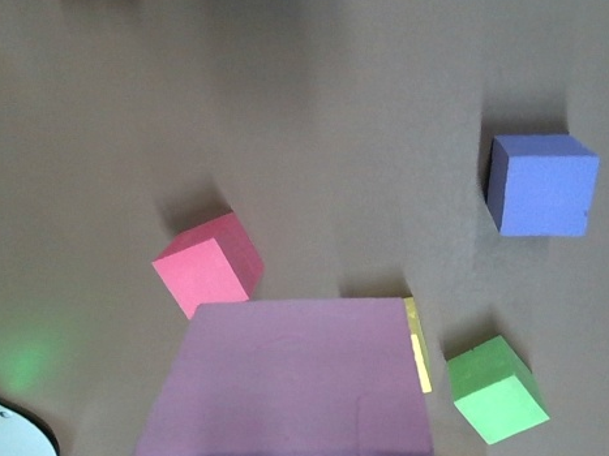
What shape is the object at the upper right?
A cube
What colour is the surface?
Grey
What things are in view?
Pink, blue and green cubes, a partly hidden yellow block, a large purple block up close, and part of a pale rounded object with a dark rim.
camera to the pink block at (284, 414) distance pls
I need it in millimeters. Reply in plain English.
The pink block at (284, 414) sits about 117 millimetres away.
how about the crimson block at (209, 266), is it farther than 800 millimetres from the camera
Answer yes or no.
no
